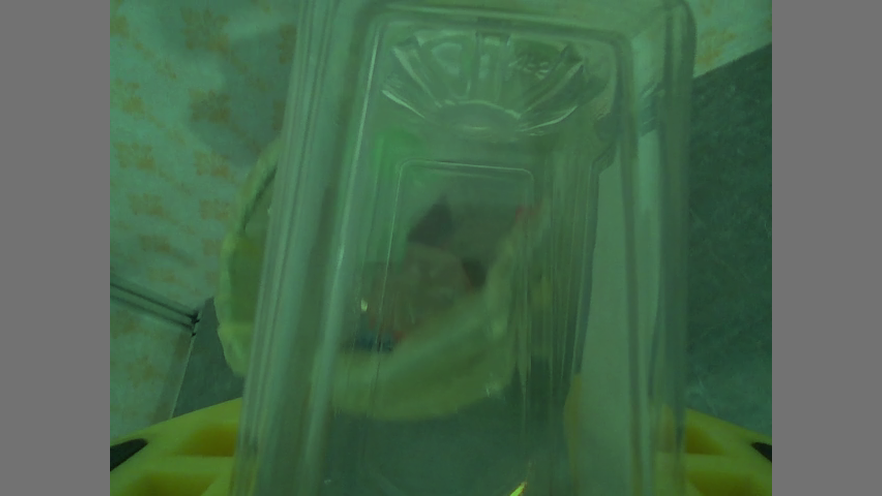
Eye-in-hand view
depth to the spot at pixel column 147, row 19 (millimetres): 410
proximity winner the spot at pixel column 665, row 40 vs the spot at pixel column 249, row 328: spot at pixel column 249, row 328
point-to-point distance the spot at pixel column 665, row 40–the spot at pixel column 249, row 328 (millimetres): 487
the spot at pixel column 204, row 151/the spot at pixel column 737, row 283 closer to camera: spot at pixel column 737, row 283
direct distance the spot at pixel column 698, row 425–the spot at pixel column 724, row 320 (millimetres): 375
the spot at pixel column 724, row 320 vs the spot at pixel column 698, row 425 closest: spot at pixel column 698, row 425
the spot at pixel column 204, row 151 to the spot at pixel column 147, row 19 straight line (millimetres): 169
